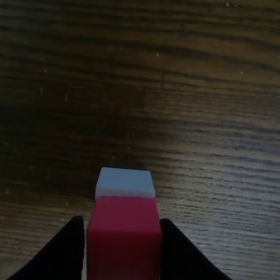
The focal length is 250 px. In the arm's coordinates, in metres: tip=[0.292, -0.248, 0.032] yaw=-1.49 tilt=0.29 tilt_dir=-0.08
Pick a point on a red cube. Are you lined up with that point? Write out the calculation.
Red cube: pixel (123, 218)
Spot straight below the gripper: (118, 234)
Error right in the picture ≈ 0.002 m
Error up in the picture ≈ 0.010 m
Picture right, in the arm's axes = (cos(yaw), sin(yaw)) = (cos(-1.49), sin(-1.49)) = (0.081, -0.997)
Picture up, in the arm's axes = (-sin(yaw), cos(yaw)) = (0.997, 0.081)
Move = error right × picture right + error up × picture up = 0.002 × (0.081, -0.997) + 0.010 × (0.997, 0.081) = (0.010, -0.001) m
Target = tip + move = (0.292, -0.248) + (0.010, -0.001) = (0.302, -0.249) m
Distance to move = √(0.010² + (-0.001)²) = 0.010 m
Lined up (within 0.02 m)? 0.010 < 0.02, so yes
